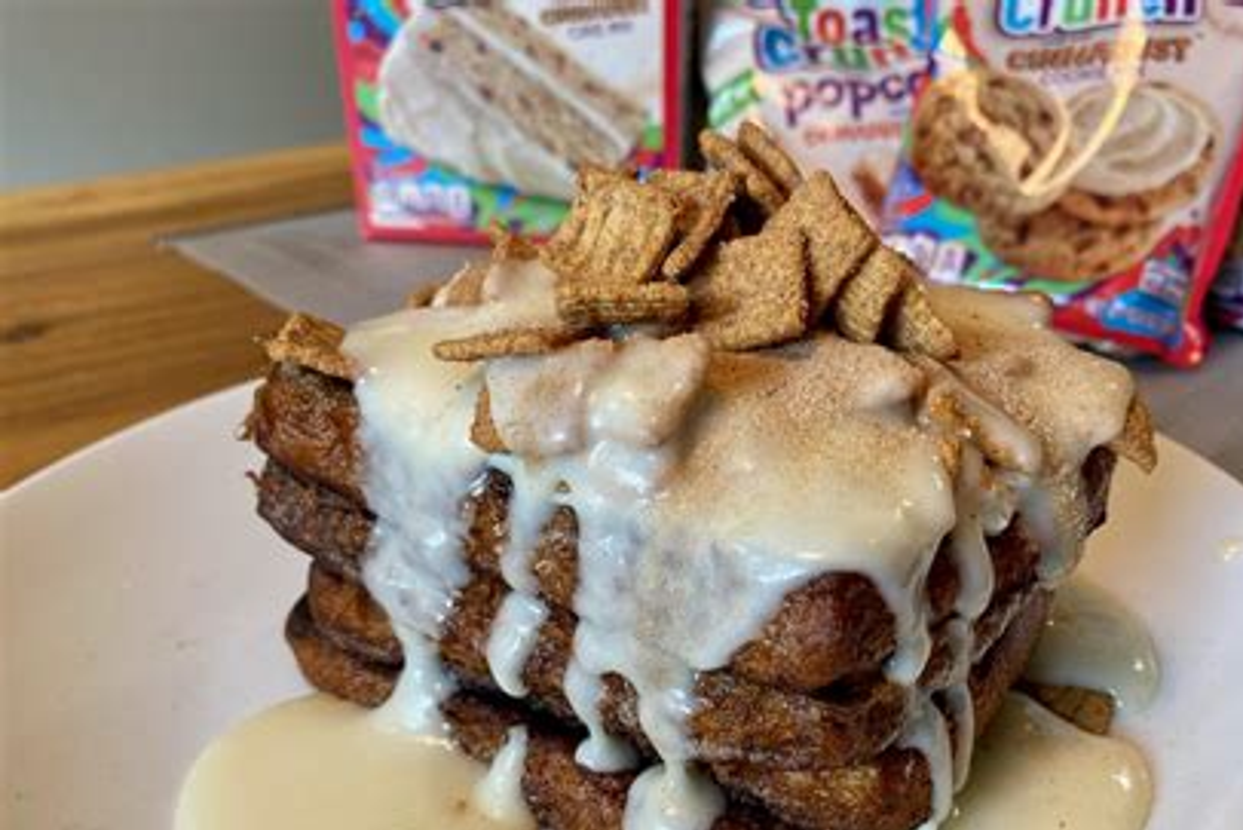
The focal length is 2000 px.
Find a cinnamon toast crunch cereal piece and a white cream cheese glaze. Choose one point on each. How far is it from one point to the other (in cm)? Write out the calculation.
Cinnamon toast crunch cereal piece: at (825, 237), depth ≈ 32.8 cm
White cream cheese glaze: at (344, 822), depth ≈ 32.7 cm
Difference in the image plane ≈ 12.4 cm
Depth difference = 32.8 - 32.7 = 0.1 cm
Distance = √(difference in the image plane² + depth difference²) = √(12.4² + 0.1²) = 12.4 cm
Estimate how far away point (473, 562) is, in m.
0.330
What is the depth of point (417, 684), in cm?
34.9
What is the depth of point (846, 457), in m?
0.295
